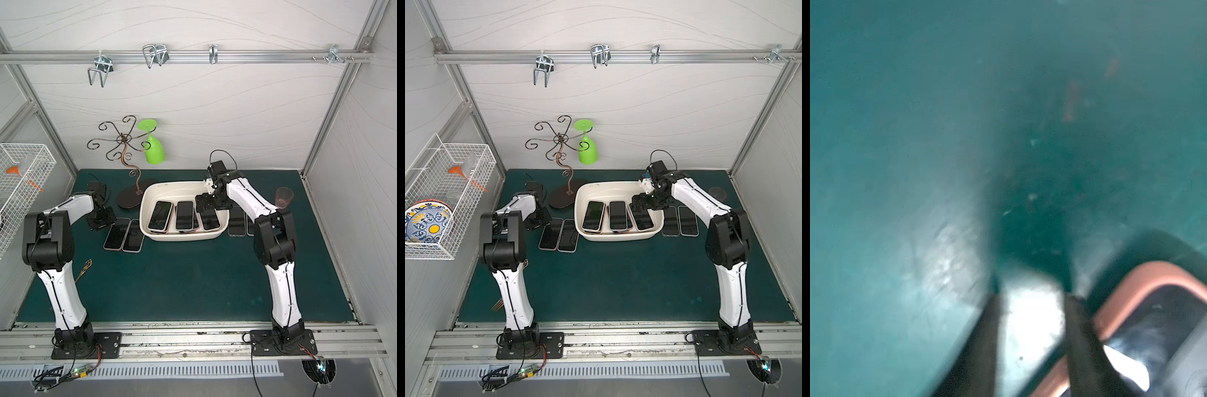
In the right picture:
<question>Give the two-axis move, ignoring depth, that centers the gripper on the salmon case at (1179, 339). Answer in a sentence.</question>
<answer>Pointing the fingers straight at the salmon case at (1179, 339) calls for a shift of 2.1 inches to the right and 0.2 inches down.</answer>
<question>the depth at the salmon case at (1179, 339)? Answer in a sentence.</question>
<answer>Judging by eye, the salmon case at (1179, 339) is 3.6 inches from the camera.</answer>
